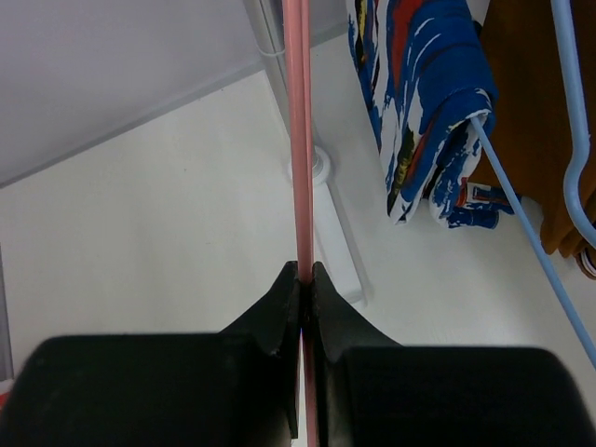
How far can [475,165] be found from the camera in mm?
245

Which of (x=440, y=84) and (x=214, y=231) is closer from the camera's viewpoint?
(x=440, y=84)

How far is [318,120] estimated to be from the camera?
0.489 meters

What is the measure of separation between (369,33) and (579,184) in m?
0.212

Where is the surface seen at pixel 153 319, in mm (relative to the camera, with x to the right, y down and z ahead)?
(-206, 132, 498)

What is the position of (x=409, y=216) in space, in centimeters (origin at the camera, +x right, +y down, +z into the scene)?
(10.2, -0.7, 34.7)

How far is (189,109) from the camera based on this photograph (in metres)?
0.544

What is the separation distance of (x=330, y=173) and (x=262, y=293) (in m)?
0.178

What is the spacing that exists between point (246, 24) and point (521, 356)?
526mm

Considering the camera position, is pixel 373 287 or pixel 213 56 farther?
pixel 213 56

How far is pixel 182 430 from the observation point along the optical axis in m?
0.029

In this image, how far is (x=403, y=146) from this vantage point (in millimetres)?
259

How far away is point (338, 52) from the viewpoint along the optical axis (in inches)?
19.72

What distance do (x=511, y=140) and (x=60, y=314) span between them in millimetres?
635

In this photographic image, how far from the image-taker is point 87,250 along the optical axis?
1.784ft

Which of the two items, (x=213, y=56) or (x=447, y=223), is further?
(x=213, y=56)

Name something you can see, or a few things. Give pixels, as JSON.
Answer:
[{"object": "hanger", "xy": [300, 140]}]

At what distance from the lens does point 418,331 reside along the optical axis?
0.414 meters
